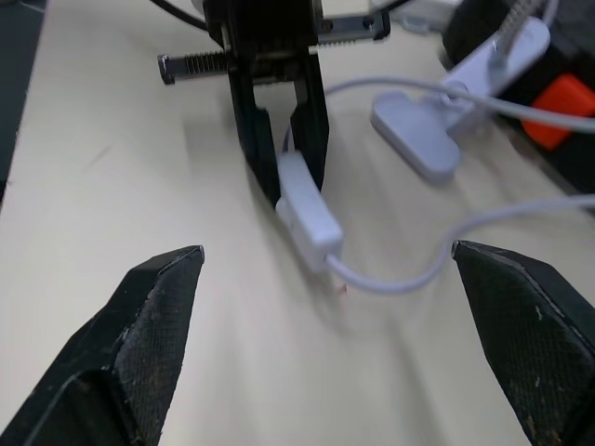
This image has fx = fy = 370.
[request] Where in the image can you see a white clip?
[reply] (x=417, y=131)
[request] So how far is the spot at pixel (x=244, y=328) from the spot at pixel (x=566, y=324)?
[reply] I get 13.9 cm.
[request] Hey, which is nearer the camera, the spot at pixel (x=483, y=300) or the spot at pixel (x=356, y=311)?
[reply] The spot at pixel (x=483, y=300) is closest.
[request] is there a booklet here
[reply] no
